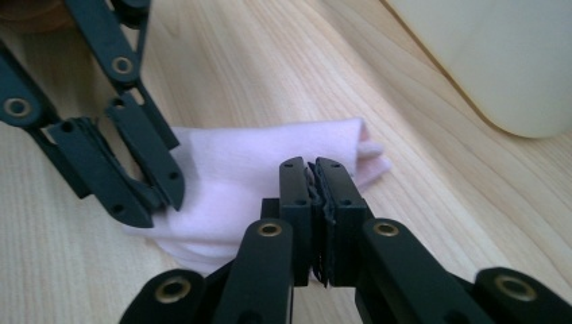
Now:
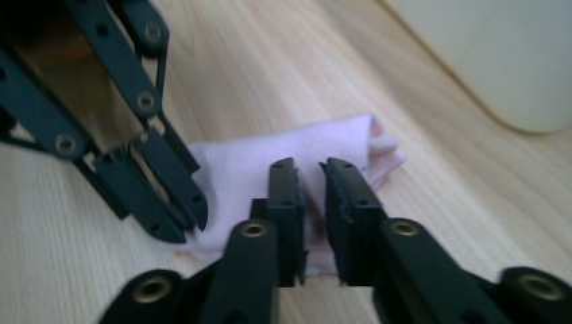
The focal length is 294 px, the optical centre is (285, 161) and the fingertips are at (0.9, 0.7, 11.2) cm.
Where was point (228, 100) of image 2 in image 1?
[212, 88]
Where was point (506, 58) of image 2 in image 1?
[501, 58]
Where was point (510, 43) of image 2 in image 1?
[506, 42]
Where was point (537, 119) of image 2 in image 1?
[530, 124]
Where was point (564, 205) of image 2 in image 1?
[551, 214]
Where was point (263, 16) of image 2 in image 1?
[254, 3]
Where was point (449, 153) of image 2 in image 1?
[438, 154]
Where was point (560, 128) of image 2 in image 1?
[553, 135]
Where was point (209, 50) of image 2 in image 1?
[195, 34]
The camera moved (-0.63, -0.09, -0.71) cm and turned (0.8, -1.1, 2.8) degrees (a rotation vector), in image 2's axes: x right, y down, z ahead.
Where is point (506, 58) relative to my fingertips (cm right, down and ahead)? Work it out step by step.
Same point in image 1: (501, 58)
Lens distortion: small
With the camera's turn undone = (501, 58) rotated by (-0.8, 1.1, -2.8) degrees = (503, 51)
Disparity in y = 51 - 58 = -7 px, too small to triangulate
Estimated depth: about 13.8 cm
Right of the camera = (x - centre x) * depth / focal length = (506 - 285) * 13.8 / 294 = 10.4 cm
Down from the camera = (y - centre y) * depth / focal length = (58 - 161) * 13.8 / 294 = -4.8 cm
Offset = (right, down, depth) - fingertips = (10.4, -4.8, 13.8) - (0.9, 0.7, 11.2) = (9.5, -5.5, 2.6) cm
Between the fingers? no
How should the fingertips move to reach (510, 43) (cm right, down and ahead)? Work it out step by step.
Same point in image 1: (506, 42)
Lens distortion: small
With the camera's turn undone = (506, 42) rotated by (-0.8, 1.1, -2.8) degrees = (508, 34)
Disparity in y = 34 - 43 = -9 px, too small to triangulate
Estimated depth: about 13.3 cm
Right of the camera = (x - centre x) * depth / focal length = (510 - 285) * 13.3 / 294 = 10.2 cm
Down from the camera = (y - centre y) * depth / focal length = (43 - 161) * 13.3 / 294 = -5.3 cm
Offset = (right, down, depth) - fingertips = (10.2, -5.3, 13.3) - (0.9, 0.7, 11.2) = (9.3, -6.0, 2.1) cm
Between the fingers? no
